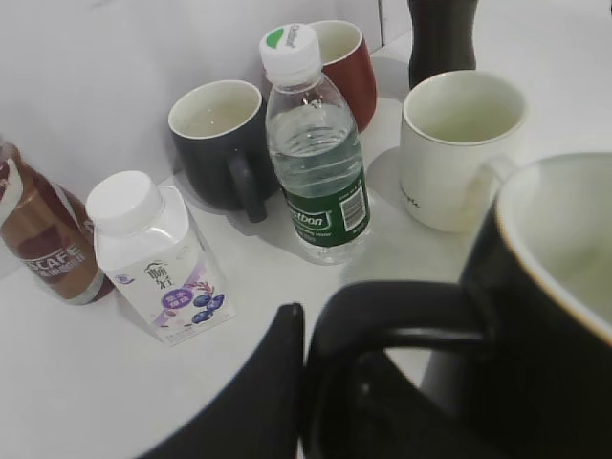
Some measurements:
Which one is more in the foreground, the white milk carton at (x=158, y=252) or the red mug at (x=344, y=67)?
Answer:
white milk carton
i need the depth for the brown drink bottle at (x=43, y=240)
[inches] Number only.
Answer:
12.7
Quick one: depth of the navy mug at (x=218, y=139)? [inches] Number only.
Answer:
13.9
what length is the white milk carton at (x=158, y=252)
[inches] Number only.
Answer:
4.9
